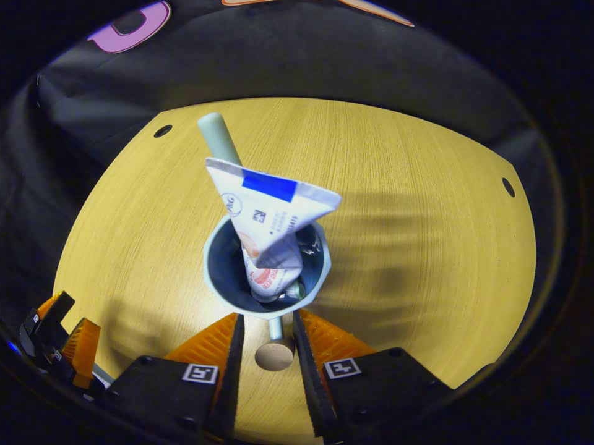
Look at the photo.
**what is distance of the spot at pixel <253, 167> to the camera
Tell me briefly.**
29.5 cm, roughly.

**please estimate depth for the spot at pixel <392, 150>
Tell me briefly.**
30.4 cm.

**i need the depth for the spot at pixel <184, 305>
Answer in a sentence.**
It's about 20.0 cm away.

**Judging from the image, how far is the spot at pixel <370, 97> from the spot at pixel <253, 167>? Tell me briefly.**
Approximately 32.0 cm.

**how far is the spot at pixel <392, 150> from the spot at pixel <379, 154> in real life
Tell me briefly.**
approx 3.5 cm

